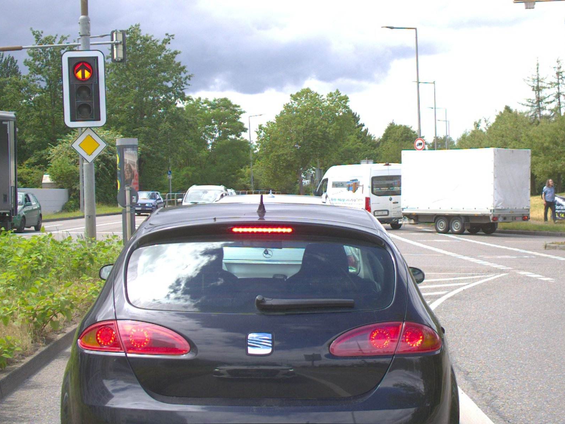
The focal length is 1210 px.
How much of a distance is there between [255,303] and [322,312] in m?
0.43

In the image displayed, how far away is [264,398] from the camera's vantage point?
4.75 meters

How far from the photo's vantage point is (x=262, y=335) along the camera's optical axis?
4837 millimetres

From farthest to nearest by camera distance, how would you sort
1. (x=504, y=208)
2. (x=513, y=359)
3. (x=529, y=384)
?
(x=504, y=208) → (x=513, y=359) → (x=529, y=384)

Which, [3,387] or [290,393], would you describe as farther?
[3,387]

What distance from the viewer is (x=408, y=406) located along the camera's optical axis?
15.6 ft

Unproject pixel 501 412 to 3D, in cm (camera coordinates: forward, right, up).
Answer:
(843, 152, -138)

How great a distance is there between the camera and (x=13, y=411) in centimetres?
827

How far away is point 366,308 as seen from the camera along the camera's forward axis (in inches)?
195

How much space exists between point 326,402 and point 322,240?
67 centimetres

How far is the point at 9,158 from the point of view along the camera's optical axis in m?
28.4

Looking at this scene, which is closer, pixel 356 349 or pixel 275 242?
pixel 356 349

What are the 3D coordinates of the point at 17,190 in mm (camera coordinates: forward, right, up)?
(29254, -6412, 524)

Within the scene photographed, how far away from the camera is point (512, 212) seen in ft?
136

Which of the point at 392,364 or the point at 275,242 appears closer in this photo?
the point at 392,364

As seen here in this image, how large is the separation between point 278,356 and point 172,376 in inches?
17.2

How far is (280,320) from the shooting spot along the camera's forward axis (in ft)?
15.9

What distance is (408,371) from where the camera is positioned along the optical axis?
15.8 feet

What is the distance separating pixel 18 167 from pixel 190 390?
2565 cm

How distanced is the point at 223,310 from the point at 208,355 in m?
0.48

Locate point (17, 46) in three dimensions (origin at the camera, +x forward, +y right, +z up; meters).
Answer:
(36.25, -7.97, 4.92)

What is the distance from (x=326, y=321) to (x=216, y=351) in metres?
0.46

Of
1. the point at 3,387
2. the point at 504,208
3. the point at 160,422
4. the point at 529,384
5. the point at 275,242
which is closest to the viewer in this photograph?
the point at 160,422
